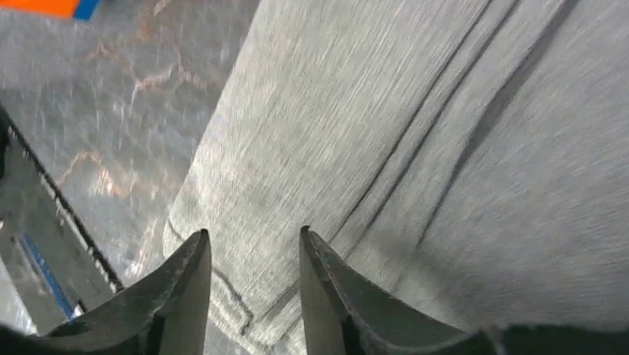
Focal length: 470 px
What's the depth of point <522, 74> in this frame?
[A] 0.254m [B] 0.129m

[B] 0.129m

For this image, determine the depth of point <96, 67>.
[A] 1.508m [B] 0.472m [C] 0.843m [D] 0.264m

[D] 0.264m

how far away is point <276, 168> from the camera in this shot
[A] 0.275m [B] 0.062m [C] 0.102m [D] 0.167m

[D] 0.167m

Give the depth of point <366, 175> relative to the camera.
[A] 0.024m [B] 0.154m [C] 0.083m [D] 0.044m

[B] 0.154m

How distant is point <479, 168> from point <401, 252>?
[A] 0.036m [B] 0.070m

[A] 0.036m

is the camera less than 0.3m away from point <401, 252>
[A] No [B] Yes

[B] Yes

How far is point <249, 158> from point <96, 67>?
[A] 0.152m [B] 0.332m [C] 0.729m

[A] 0.152m

